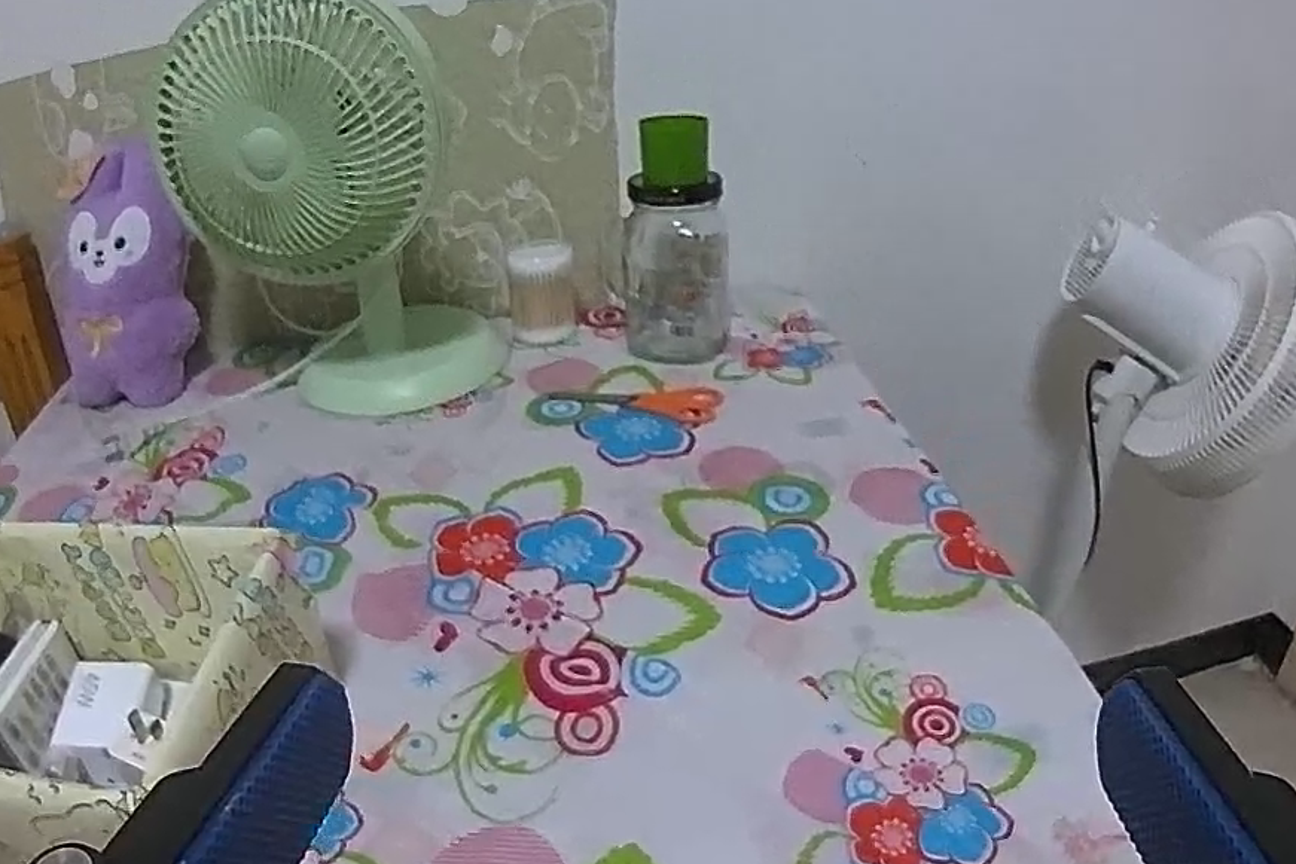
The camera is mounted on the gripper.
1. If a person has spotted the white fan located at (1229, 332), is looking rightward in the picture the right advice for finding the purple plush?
no
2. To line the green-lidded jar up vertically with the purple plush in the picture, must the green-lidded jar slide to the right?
no
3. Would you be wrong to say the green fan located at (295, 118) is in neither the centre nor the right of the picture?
no
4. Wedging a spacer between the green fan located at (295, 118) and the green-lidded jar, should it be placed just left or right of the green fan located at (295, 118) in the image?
right
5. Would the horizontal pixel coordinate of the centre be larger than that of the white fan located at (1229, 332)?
no
